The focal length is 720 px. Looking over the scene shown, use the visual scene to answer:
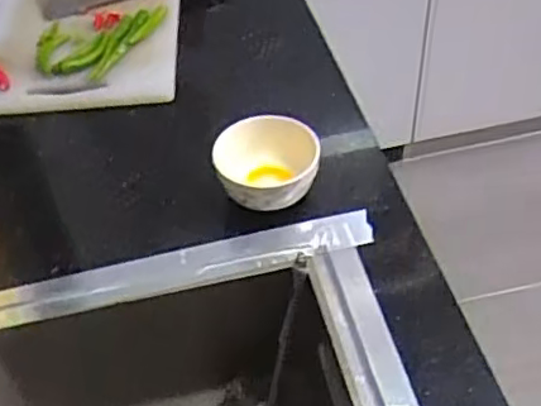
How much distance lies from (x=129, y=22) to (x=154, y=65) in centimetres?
12.4

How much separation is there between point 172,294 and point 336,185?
70.9 centimetres

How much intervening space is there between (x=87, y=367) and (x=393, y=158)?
1.38 metres

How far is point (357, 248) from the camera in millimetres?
801

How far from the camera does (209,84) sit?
1199 mm

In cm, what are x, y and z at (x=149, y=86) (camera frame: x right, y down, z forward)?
(-17.3, -16.5, 103.6)

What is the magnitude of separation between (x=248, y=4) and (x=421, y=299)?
0.56m

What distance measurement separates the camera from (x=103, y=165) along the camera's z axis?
1.02 meters

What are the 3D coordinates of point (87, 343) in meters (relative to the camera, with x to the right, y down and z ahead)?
(-0.206, 0.158, 0.800)

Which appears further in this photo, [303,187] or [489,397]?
[303,187]

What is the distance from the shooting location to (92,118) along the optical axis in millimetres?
999

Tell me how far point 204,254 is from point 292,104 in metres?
0.52

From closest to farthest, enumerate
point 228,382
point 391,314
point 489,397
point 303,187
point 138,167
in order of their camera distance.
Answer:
point 489,397 → point 391,314 → point 303,187 → point 228,382 → point 138,167

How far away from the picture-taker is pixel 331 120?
1.30m

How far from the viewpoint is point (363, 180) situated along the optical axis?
1.44 m

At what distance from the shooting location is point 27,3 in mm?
1226

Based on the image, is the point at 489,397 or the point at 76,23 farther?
the point at 76,23

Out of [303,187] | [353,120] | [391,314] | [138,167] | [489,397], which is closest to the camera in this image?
[489,397]

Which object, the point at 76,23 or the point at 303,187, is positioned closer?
the point at 303,187

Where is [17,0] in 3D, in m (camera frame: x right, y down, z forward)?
(-0.433, -0.344, 1.242)

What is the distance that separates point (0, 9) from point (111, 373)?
0.73m

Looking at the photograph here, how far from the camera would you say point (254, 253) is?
801 mm

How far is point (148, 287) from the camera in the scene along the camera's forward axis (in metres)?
0.78
